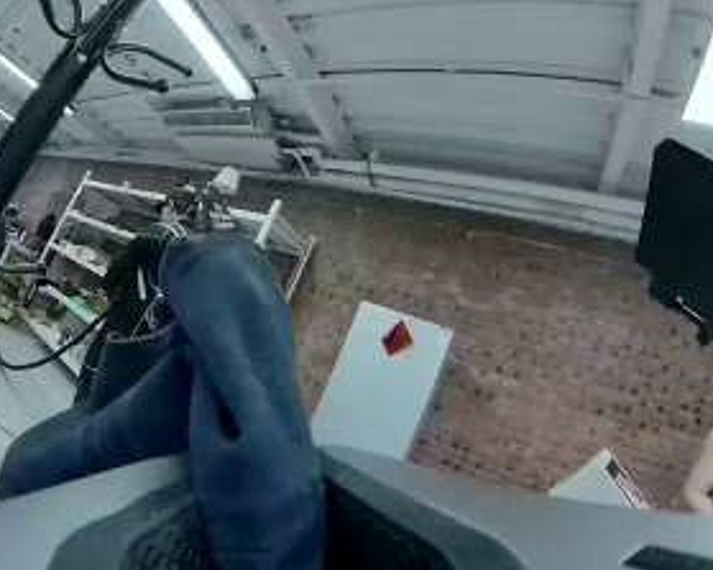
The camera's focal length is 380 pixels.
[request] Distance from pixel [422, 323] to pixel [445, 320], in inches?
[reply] They're about 26.0 inches apart.
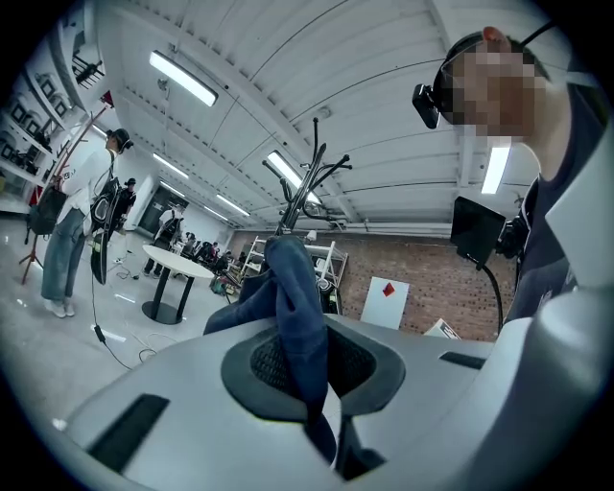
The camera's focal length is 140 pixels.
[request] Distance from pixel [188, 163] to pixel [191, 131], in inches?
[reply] They're about 60.9 inches apart.
